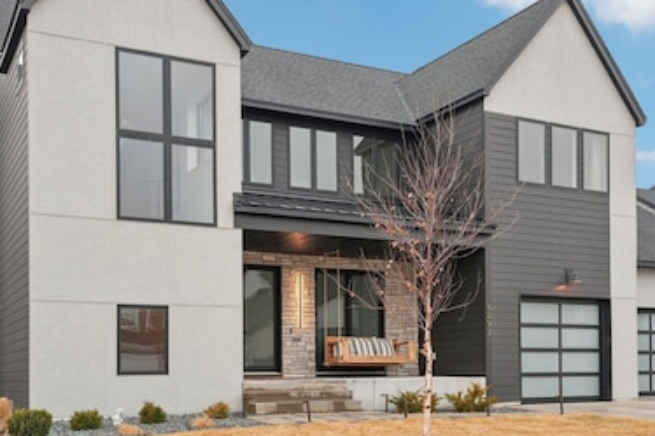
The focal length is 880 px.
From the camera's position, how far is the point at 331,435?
11.7 m

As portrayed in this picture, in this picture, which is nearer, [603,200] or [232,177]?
[232,177]

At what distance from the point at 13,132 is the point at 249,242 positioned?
5.05 meters

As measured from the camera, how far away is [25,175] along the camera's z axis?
49.9 feet

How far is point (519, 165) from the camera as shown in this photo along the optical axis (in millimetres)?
19619

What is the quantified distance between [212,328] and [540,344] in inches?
315

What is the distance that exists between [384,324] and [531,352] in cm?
338

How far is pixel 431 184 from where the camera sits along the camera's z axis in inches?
491

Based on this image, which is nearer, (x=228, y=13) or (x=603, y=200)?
(x=228, y=13)

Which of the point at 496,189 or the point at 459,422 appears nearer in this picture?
the point at 459,422

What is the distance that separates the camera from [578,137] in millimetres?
20670

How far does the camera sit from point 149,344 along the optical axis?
15.5m

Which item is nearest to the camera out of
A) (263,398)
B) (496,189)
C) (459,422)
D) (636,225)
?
(459,422)

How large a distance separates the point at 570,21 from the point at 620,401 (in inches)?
353

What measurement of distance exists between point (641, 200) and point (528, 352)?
1058cm

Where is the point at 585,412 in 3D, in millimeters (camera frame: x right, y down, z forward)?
(5010, 3769, 16992)

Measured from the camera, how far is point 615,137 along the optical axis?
835 inches

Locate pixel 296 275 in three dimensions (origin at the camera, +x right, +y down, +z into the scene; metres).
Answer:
(-0.68, 1.29, 19.61)

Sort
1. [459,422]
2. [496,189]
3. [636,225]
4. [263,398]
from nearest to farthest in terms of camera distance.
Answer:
1. [459,422]
2. [263,398]
3. [496,189]
4. [636,225]

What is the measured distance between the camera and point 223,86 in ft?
54.8

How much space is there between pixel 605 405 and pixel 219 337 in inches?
348

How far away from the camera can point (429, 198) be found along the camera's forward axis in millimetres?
12174

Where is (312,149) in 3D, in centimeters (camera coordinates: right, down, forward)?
(-34, -157, 2016)
